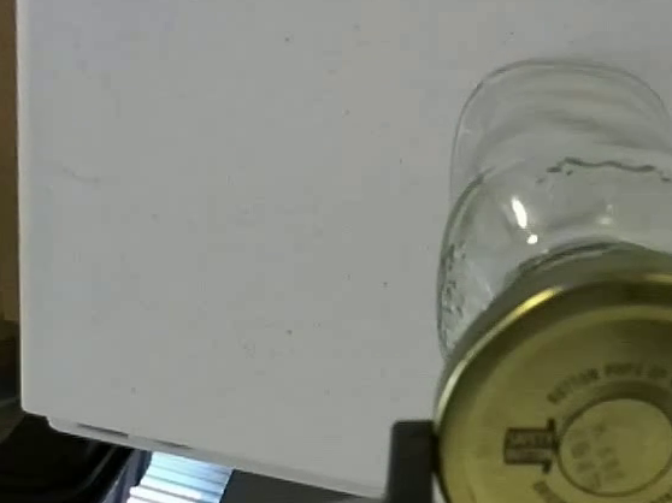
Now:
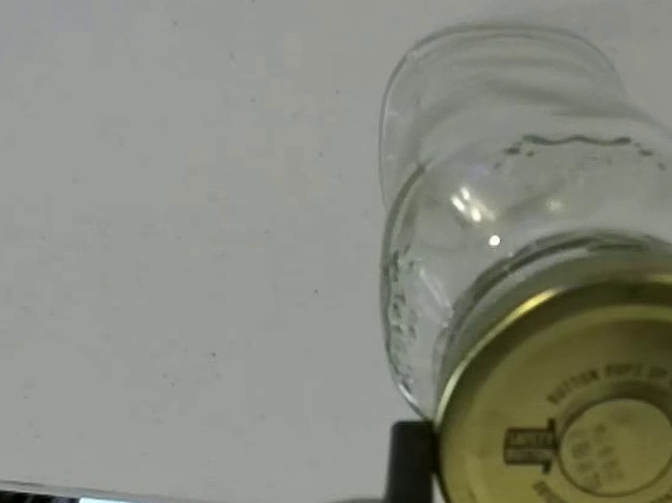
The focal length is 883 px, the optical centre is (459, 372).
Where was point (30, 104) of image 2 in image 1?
[159, 101]
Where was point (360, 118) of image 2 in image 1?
[438, 134]
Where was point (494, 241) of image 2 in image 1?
[532, 240]
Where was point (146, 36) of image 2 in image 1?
[262, 50]
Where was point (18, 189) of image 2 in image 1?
[140, 173]
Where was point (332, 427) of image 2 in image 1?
[388, 408]
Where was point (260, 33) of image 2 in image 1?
[359, 54]
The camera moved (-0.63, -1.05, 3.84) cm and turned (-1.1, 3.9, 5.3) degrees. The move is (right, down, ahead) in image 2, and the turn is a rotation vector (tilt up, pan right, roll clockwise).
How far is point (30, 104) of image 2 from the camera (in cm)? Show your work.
In image 1: (159, 101)
Lens distortion: small
Without the rotation = (159, 101) rotated by (1.1, -3.9, -5.3) degrees = (63, 107)
Shift in x = 63 - 30 = 33 px
Pixels from centre = 63 - 459 = -396 px
Depth = (focal length · move right - pixels from centre · move ahead) / shift = (883 · (-0.63) - (-396) · 3.84) / 33 = (-556.29 - (-1520.64)) / 33 = 964.35 / 33 = 29.2 cm
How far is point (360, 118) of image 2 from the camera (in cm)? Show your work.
In image 1: (438, 134)
Lens distortion: small
Without the rotation = (438, 134) rotated by (1.1, -3.9, -5.3) degrees = (355, 120)
Shift in x = 355 - 360 = -5 px, too small to triangulate
Estimated depth ≈ 31.1 cm
